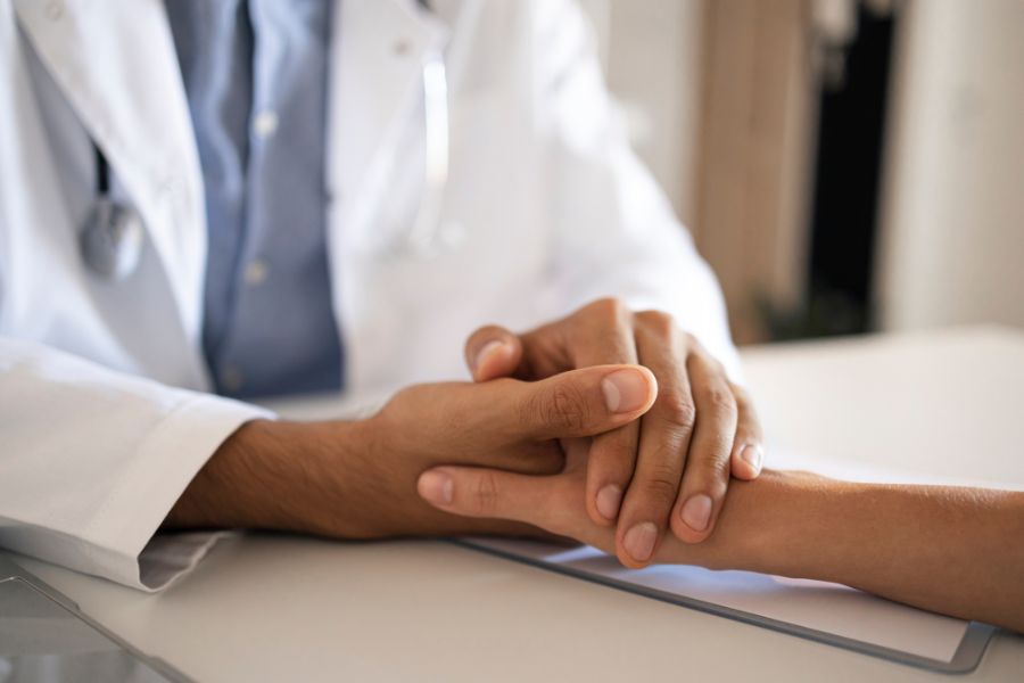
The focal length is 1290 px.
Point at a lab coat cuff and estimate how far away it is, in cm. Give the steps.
Pixel: (164, 492)
Edge pixels: (121, 581), (216, 396)
Size in pixels = sqrt((216 - 121)^2 + (581 - 396)^2) = 208 px
Real size: about 10.3 cm
Depth = focal length * real size / size in pixels = 1290 * 10.3 / 208 = 63.9 cm
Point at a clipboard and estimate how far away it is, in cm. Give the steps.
Pixel: (771, 607)
Edge pixels: (457, 539), (981, 648)
Size in pixels = sqrt((981 - 457)^2 + (648 - 539)^2) = 535 px
Real size: about 24.7 cm
Depth = focal length * real size / size in pixels = 1290 * 24.7 / 535 = 59.6 cm
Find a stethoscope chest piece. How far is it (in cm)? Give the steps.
Pixel: (112, 239)
Edge pixels: (109, 197), (113, 279)
Size in pixels = sqrt((113 - 109)^2 + (279 - 197)^2) = 82 px
Real size: about 5.1 cm
Depth = focal length * real size / size in pixels = 1290 * 5.1 / 82 = 80.2 cm
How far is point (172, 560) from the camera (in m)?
0.64
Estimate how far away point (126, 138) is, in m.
0.80
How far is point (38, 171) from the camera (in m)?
0.78
